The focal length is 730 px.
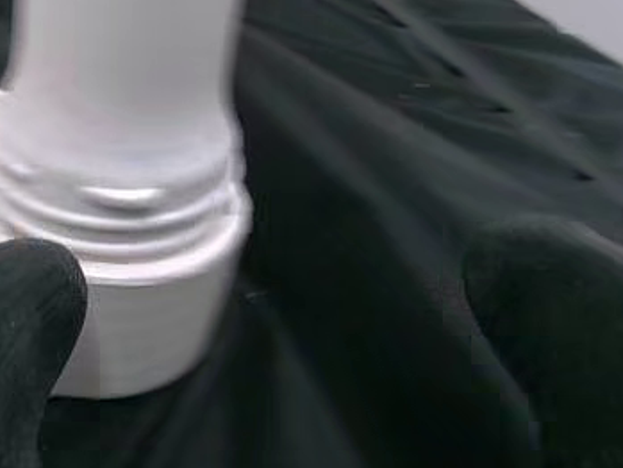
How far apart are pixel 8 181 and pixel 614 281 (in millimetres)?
94

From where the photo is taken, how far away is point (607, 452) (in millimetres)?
76

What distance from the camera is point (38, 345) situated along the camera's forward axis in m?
0.077

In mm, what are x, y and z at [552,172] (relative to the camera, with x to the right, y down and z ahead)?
(83, -22, 264)

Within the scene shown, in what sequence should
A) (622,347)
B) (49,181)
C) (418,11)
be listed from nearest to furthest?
(622,347), (49,181), (418,11)

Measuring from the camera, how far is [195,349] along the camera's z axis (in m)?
0.140

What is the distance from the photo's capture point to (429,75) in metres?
0.325

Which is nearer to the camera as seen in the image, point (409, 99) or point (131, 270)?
point (131, 270)

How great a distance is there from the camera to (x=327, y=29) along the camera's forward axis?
351 mm

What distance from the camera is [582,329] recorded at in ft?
0.267

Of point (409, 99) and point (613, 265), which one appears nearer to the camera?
point (613, 265)

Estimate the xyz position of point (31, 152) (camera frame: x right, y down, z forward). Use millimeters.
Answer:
(-48, -14, 117)

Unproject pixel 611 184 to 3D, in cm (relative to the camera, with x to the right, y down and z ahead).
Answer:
(10.4, -1.8, 26.8)

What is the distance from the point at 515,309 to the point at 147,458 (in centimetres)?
6.6

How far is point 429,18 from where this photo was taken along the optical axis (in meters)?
0.403

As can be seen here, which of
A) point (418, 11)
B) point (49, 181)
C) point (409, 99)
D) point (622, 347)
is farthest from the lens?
point (418, 11)

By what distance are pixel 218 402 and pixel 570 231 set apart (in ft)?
0.234

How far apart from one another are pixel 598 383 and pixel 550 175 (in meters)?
0.193

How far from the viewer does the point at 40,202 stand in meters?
0.119

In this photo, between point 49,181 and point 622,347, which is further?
point 49,181

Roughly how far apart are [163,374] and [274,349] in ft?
0.077

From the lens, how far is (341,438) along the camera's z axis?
134 mm

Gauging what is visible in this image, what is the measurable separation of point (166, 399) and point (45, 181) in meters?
0.046
